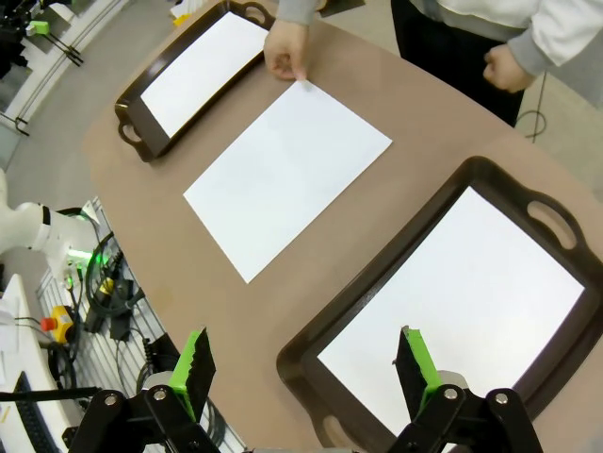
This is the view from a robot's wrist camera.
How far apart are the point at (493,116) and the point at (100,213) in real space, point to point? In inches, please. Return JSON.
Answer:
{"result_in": 37.8}
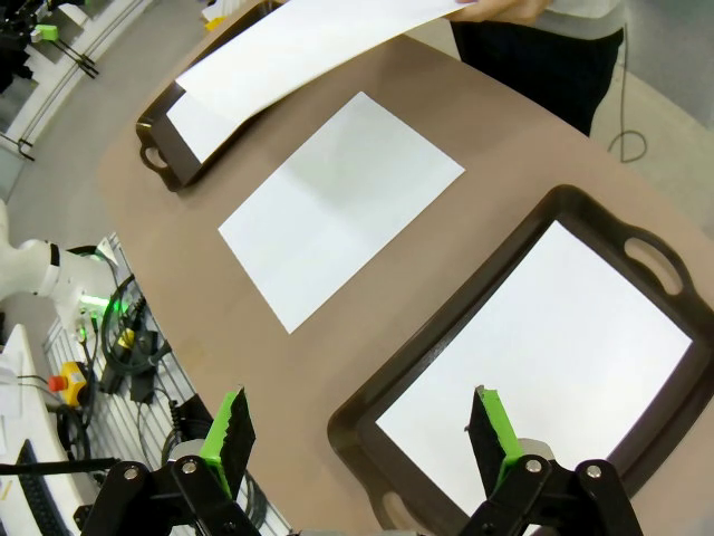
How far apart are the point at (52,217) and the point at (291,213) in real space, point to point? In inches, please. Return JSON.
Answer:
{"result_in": 117.1}
